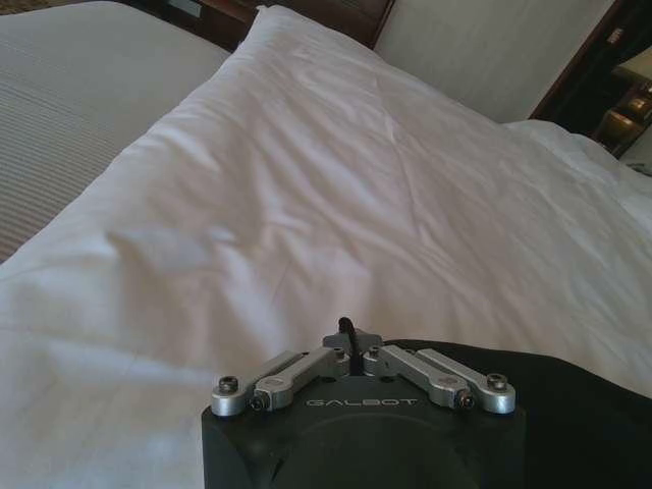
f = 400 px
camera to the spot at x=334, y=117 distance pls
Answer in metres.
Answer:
0.651 m.
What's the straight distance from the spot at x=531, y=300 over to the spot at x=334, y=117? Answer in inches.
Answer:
15.9 in.
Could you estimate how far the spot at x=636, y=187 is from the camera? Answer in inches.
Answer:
50.2 in.
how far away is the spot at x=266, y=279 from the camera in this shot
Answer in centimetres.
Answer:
28.3 cm.
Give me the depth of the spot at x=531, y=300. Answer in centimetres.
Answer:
44.7 cm.
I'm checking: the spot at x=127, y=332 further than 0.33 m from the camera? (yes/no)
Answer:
No.
